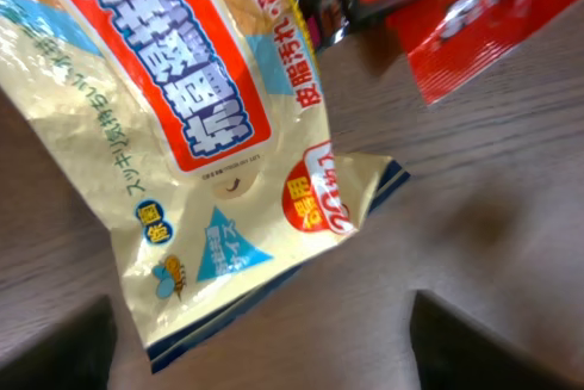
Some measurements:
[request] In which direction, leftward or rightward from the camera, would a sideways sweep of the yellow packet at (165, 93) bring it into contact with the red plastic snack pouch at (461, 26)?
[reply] rightward
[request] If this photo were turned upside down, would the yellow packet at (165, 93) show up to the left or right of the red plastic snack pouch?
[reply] right
